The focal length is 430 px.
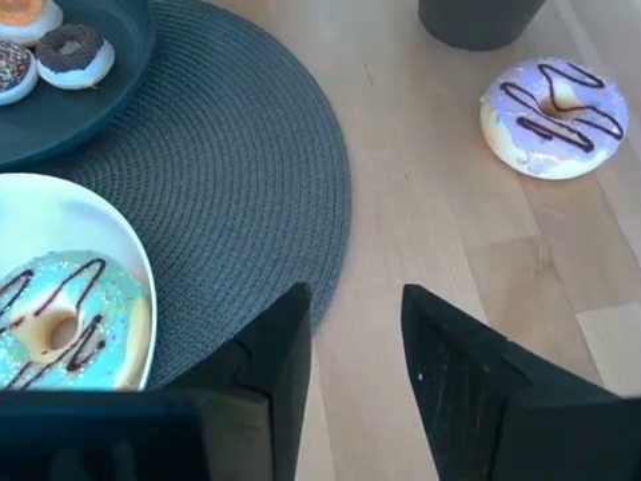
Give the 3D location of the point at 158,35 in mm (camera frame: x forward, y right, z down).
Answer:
(328, -124, -156)

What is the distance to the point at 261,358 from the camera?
0.07 metres

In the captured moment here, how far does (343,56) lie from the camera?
317mm

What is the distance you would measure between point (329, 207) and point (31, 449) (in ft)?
0.76

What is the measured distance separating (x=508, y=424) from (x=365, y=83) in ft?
0.93

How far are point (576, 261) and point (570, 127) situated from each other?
77 millimetres

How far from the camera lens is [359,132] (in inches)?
11.33

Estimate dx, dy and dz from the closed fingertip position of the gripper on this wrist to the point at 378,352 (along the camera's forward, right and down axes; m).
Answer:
(0.119, 0.020, 0.040)

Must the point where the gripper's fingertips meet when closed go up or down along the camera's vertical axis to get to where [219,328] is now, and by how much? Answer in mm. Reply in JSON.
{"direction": "down", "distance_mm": 29}

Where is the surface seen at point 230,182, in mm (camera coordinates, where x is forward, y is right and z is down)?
(272, -57, -36)

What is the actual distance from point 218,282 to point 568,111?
230 mm

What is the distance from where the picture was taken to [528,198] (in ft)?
0.86

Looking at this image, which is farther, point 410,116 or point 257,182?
point 410,116

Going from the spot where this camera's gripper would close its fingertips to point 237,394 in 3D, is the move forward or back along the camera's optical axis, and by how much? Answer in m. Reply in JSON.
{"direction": "back", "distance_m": 0.054}

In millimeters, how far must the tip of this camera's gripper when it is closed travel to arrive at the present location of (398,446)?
132

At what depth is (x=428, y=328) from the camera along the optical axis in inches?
3.31

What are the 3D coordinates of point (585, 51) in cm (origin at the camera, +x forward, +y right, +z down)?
(31.1, 19.2, -13.7)

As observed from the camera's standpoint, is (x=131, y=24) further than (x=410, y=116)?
Yes

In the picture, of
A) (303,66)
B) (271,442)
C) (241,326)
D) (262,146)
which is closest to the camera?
(271,442)

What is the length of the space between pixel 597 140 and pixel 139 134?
284mm

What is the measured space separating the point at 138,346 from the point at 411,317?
15.7cm

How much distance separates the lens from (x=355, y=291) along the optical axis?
0.24 metres

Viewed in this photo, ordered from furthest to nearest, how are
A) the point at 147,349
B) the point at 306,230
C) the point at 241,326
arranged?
the point at 306,230 > the point at 241,326 > the point at 147,349

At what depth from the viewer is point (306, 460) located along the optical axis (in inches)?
8.18

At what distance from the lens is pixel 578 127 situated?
24.9cm

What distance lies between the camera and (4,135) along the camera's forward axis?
0.939 feet
